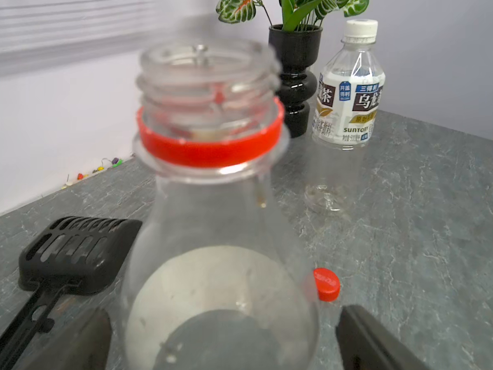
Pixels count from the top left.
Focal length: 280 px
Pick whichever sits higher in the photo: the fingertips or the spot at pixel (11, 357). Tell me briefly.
The fingertips are higher in the photo.
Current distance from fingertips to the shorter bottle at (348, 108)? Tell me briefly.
I estimate 26.5 cm.
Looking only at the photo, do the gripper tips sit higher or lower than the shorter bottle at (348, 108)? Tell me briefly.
The gripper tips are lower in the photo.
